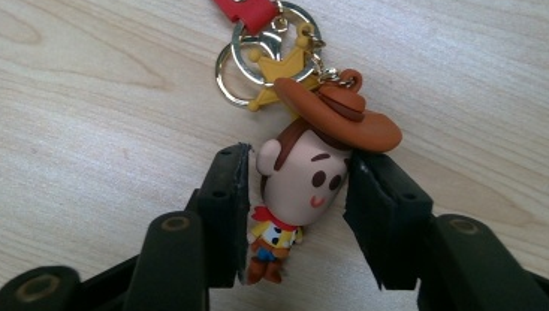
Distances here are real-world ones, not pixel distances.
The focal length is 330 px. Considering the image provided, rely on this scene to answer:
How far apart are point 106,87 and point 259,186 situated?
0.220 ft

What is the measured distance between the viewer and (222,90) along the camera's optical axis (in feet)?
0.375

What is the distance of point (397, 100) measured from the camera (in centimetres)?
11.5

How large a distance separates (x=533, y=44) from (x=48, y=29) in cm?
17.0

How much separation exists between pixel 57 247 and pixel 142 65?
7.5 centimetres

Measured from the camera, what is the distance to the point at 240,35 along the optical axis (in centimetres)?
11.0

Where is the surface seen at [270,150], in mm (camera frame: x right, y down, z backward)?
(-1, -1, -83)

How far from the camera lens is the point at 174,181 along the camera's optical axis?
0.118 meters

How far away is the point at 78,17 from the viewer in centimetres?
11.5

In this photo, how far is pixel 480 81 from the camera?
11.4cm

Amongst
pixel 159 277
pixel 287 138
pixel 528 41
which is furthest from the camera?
pixel 528 41

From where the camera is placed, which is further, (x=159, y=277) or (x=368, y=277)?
(x=368, y=277)

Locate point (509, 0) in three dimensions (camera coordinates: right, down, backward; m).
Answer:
(0.081, -0.053, -0.112)

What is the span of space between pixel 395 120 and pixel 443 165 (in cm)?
2.4

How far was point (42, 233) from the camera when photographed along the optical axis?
120 mm

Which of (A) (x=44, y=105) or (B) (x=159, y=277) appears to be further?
(A) (x=44, y=105)

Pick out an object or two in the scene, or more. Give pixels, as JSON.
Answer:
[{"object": "yellow star", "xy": [280, 74]}]

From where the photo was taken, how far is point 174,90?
0.116 m
